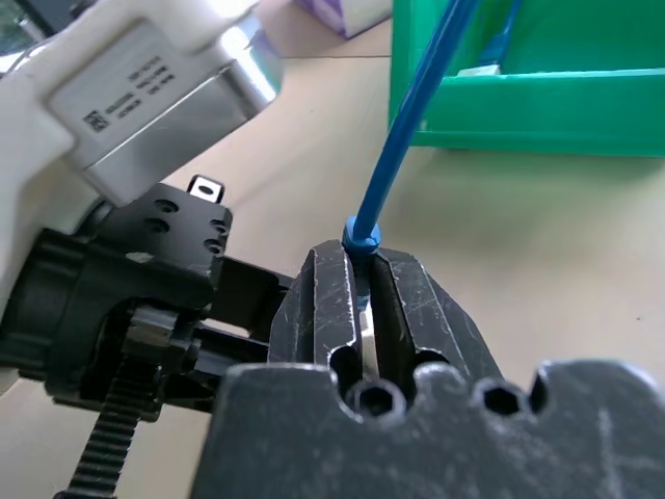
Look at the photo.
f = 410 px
Question: Find out if the spot at (159, 372) is farther than 50 mm from the camera
1. Yes
2. No
Answer: 1. Yes

Question: In this picture, how far from the camera is the spot at (151, 129)?
1. 257 mm
2. 71 mm
3. 136 mm
4. 488 mm
Answer: 2. 71 mm

Question: Tell me if the spot at (191, 289) is farther away than the spot at (470, 70).
1. No
2. Yes
Answer: 1. No

Question: How much distance separates the camera from the spot at (253, 85)?
1. 33 mm
2. 7 mm
3. 72 mm
4. 15 mm
Answer: 3. 72 mm

Question: Looking at this photo, what's the depth of the spot at (132, 317)?
1. 30 mm
2. 89 mm
3. 52 mm
Answer: 2. 89 mm

Question: camera to the spot at (588, 100) distance pls
1. 235 mm
2. 89 mm
3. 145 mm
Answer: 3. 145 mm

